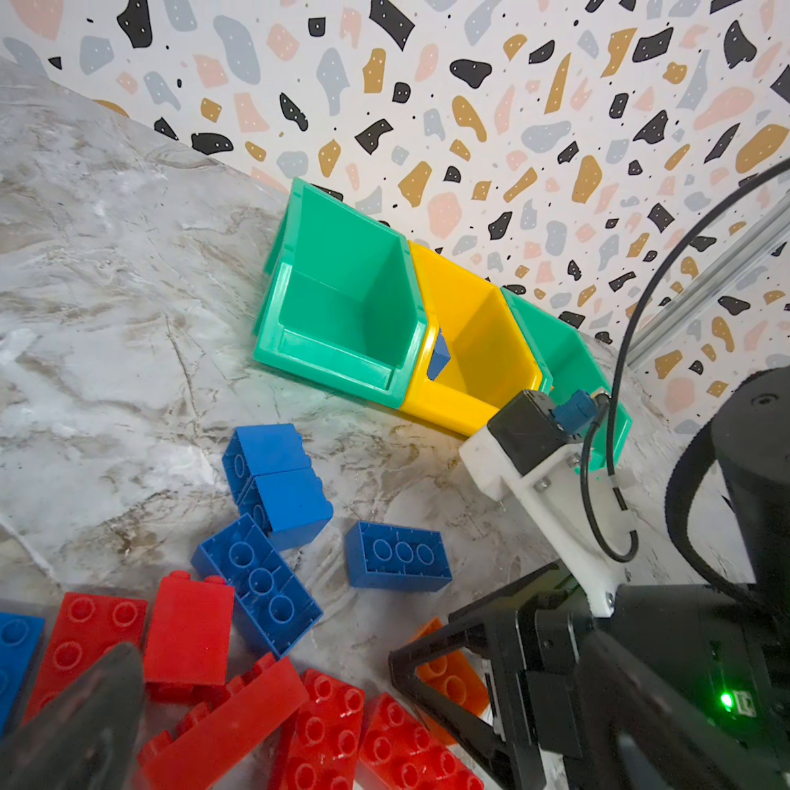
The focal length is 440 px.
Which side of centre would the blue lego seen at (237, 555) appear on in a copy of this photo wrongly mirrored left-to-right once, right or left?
Right
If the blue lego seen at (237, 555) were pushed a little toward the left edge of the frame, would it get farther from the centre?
Yes
